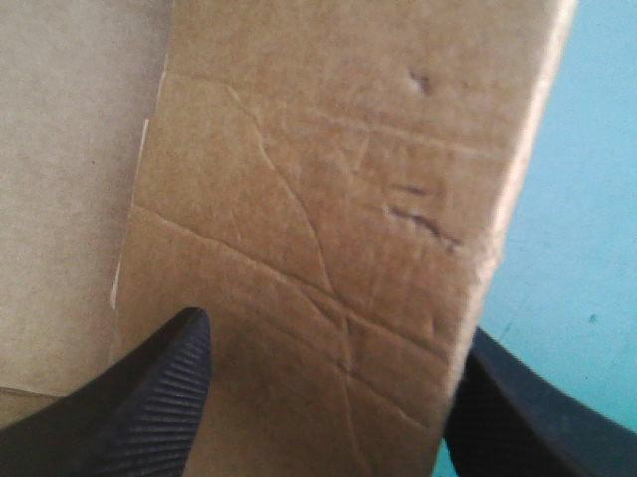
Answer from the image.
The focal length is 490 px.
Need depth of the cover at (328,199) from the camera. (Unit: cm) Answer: 10.3 cm
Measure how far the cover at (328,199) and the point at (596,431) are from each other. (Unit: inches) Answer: 2.4 in
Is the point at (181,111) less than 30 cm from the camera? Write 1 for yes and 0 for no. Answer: 1
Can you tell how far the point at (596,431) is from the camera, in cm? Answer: 7.2 cm
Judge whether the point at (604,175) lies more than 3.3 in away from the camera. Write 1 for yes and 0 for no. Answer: 1
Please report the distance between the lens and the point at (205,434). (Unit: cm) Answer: 12.9 cm
